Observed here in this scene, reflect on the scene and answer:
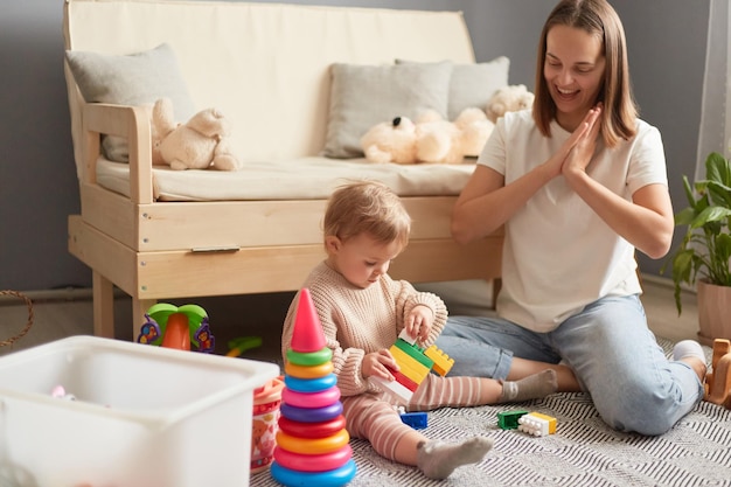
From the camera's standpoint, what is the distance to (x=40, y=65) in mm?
2564

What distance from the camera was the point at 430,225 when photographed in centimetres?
210

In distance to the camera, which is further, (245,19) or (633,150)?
(245,19)

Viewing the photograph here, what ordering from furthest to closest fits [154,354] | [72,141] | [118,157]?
[72,141]
[118,157]
[154,354]

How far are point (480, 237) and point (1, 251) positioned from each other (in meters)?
1.43

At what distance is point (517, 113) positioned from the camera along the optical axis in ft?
6.39

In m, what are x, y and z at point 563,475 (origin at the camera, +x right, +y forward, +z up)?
(0.31, 1.40, -0.37)

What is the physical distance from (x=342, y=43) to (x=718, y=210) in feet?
3.98

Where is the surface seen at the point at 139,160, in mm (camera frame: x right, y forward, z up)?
(-455, 1777, 167)

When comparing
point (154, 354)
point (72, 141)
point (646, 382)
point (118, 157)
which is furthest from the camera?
point (72, 141)

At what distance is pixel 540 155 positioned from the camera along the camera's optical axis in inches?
73.9

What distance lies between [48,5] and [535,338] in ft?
5.64

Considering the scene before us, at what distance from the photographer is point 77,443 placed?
112 centimetres

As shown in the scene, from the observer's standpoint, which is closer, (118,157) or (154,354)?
(154,354)

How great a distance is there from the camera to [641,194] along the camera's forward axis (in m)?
1.74

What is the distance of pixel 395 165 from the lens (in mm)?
2238

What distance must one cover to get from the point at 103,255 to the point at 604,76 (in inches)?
45.8

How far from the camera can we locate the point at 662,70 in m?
2.99

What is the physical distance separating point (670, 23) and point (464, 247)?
135 centimetres

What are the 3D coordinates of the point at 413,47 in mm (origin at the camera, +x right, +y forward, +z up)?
(153, 2793, 621)

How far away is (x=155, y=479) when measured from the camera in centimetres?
110

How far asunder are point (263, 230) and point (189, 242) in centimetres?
16
